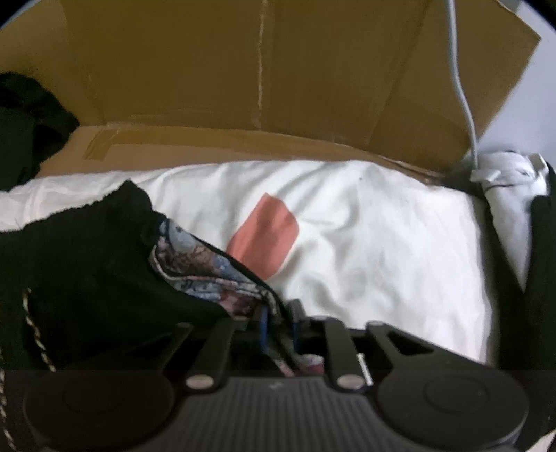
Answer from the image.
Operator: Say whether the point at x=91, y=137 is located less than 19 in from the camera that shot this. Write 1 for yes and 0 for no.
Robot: 1
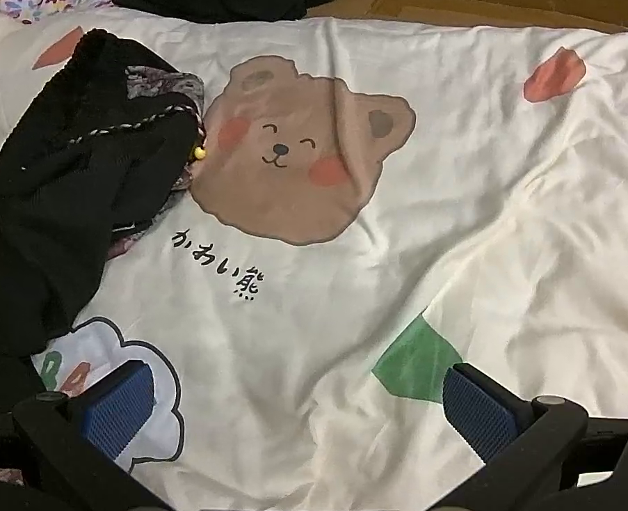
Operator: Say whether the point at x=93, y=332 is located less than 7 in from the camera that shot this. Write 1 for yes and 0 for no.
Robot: 0
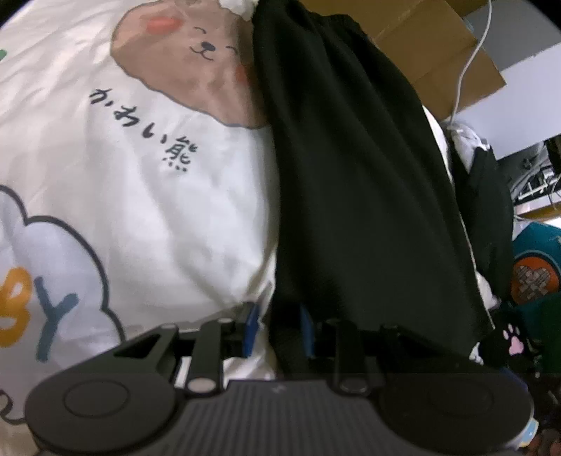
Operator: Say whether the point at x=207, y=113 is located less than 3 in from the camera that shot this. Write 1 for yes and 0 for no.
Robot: 0
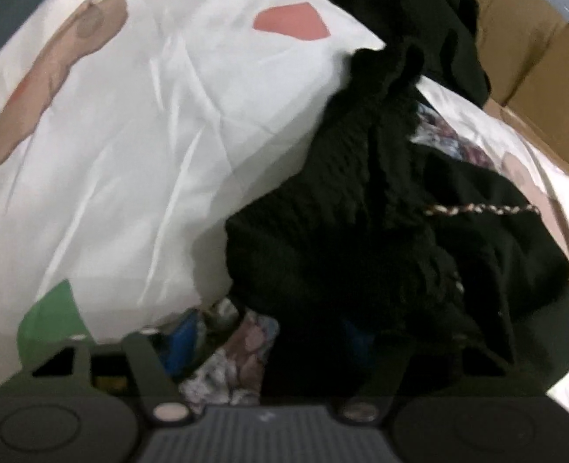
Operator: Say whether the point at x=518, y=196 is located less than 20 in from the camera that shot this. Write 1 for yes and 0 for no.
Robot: 1
